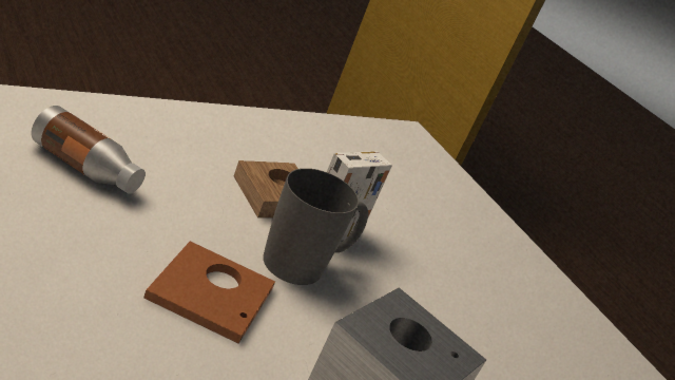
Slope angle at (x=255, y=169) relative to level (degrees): 0
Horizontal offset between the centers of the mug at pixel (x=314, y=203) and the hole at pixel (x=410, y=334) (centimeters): 18
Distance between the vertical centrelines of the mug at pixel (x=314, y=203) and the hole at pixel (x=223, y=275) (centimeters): 10
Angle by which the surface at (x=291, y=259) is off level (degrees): 86
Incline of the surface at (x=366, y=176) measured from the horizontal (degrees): 90
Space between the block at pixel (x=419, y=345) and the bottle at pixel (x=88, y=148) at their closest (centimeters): 28
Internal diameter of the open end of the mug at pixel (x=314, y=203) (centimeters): 7
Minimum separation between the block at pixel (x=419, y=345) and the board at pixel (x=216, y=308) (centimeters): 7
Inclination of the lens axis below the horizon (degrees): 29
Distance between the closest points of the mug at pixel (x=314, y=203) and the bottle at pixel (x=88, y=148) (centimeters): 15
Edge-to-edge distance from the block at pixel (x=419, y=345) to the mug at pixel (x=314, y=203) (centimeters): 9
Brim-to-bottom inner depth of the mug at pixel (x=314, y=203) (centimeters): 10
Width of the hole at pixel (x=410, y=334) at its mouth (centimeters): 4
